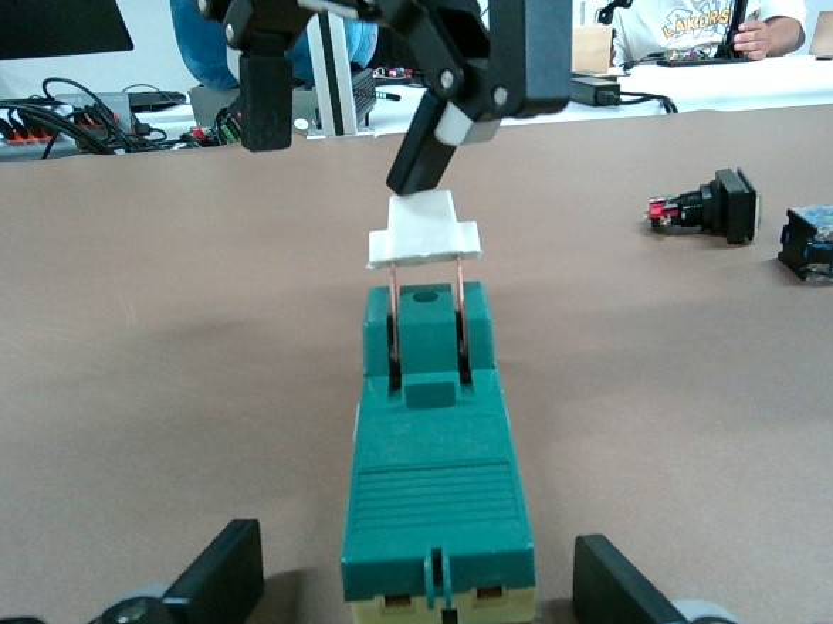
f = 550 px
best vertical move in the frame to get closer to the load switch: up
Shifting the white lever at (423,231) onto where the load switch at (433,454) is means going, along the camera's axes, 0.6 centimetres to the right, 6.9 centimetres down and 5.6 centimetres back.
